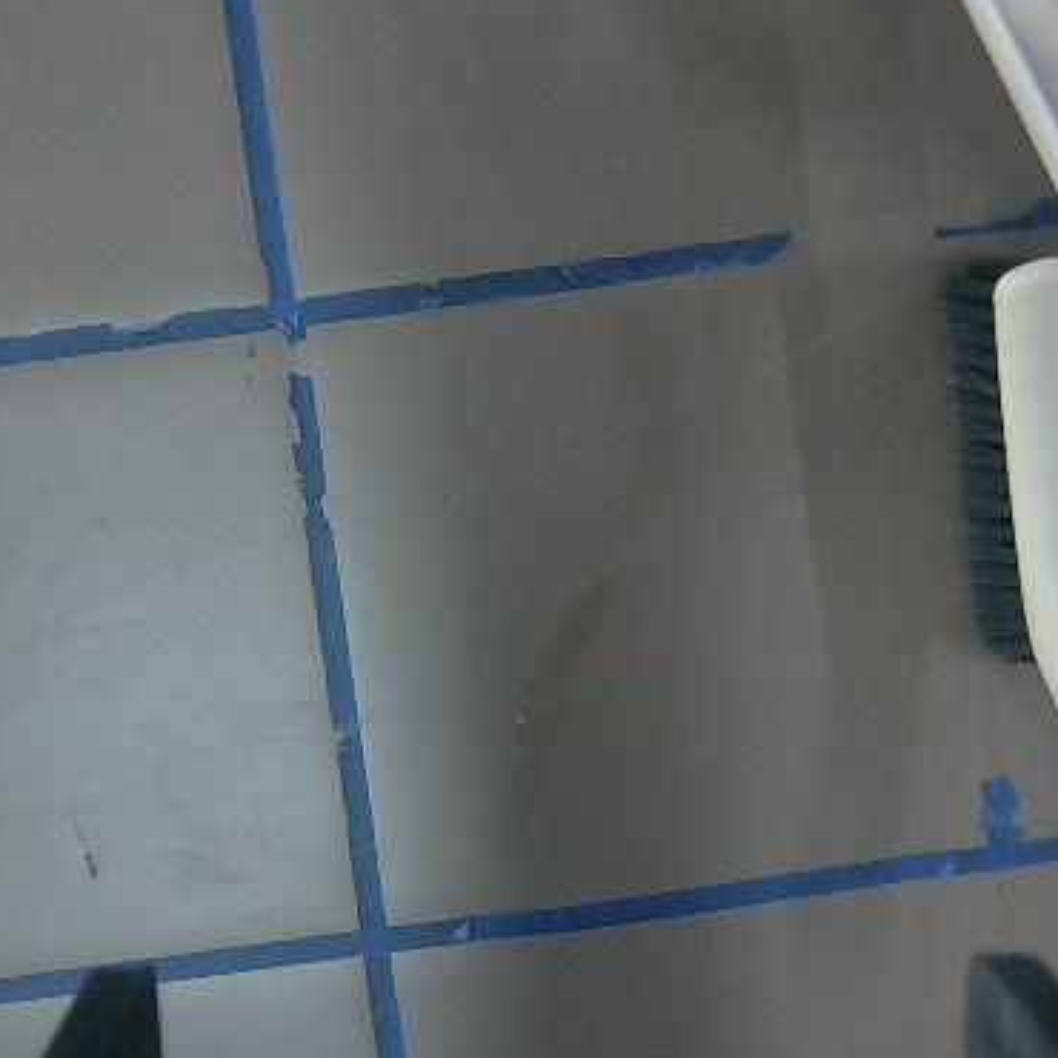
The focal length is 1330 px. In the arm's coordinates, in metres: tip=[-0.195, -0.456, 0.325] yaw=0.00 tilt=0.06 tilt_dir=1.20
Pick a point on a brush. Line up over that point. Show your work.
Brush: at (1050, 547)
Where the gripper would land: (473, 624)
Offset right in the picture ≈ 0.190 m
Offset up in the picture ≈ 0.028 m
Picture right, in the arm's axes = (cos(yaw), sin(yaw)) = (cos(0.00), sin(0.00)) = (1.000, 0.000)
Picture up, in the arm's axes = (-sin(yaw), cos(yaw)) = (0.000, 1.000)
Move = offset right × picture right + offset up × picture up = 0.190 × (1.000, 0.000) + 0.028 × (0.000, 1.000) = (0.190, 0.028) m
New position = tip + move = (-0.195, -0.456) + (0.190, 0.028) = (-0.005, -0.428) m
Distance to move = √(0.190² + 0.028²) = 0.192 m
Already lined up (within 0.02 m)? 0.192 ≥ 0.02, so no
